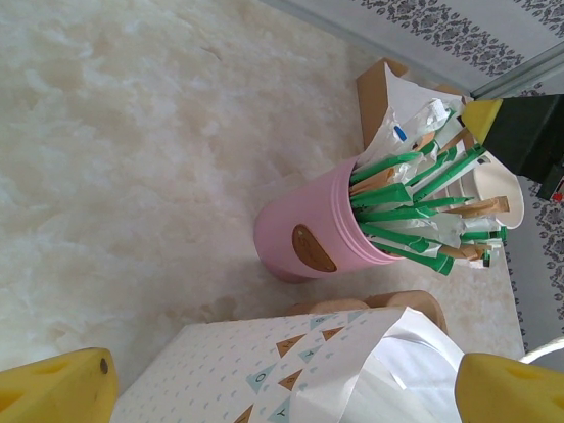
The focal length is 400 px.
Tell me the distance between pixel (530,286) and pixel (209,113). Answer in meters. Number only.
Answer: 0.689
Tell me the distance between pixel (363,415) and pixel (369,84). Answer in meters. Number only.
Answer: 0.487
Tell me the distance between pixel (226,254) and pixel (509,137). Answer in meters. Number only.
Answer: 0.283
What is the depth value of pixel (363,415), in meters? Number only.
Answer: 0.264
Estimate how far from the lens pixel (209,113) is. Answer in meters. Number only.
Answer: 0.470
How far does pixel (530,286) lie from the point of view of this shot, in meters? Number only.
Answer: 0.767
